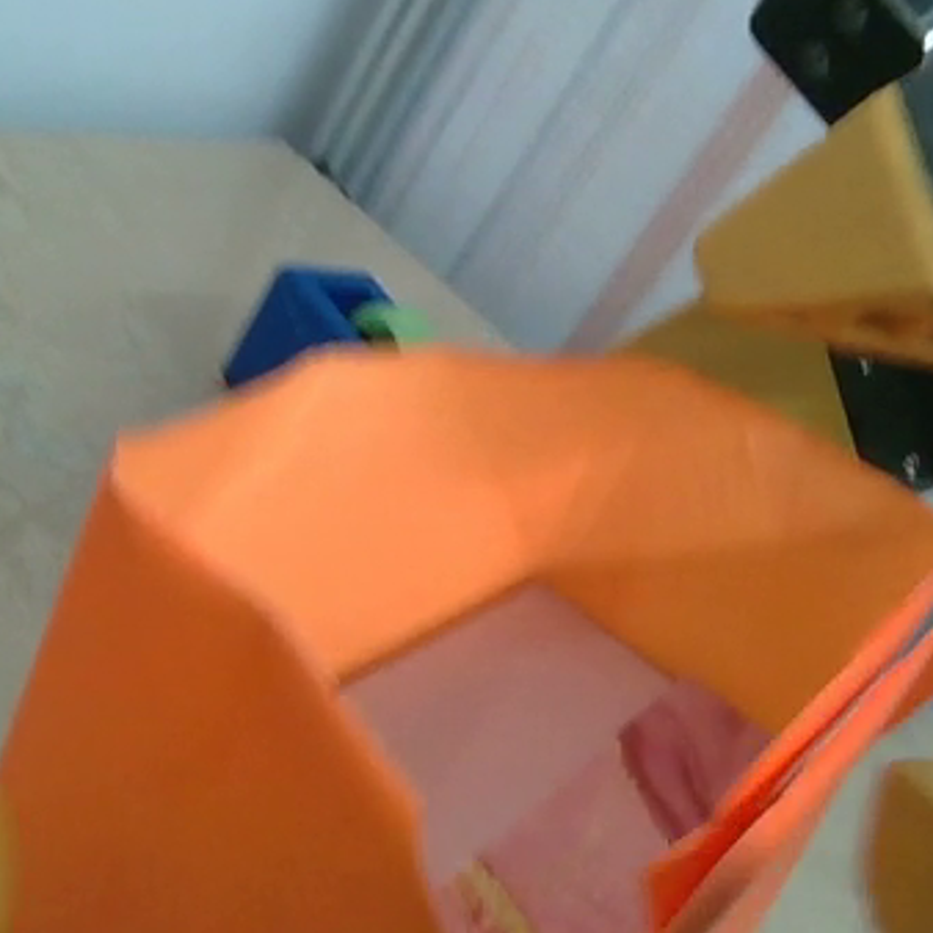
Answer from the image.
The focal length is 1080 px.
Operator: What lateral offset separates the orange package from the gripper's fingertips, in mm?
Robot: The side offset from the fingertips to the orange package works out to 7 millimetres to the right.
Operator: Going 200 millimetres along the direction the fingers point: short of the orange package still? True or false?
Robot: False.
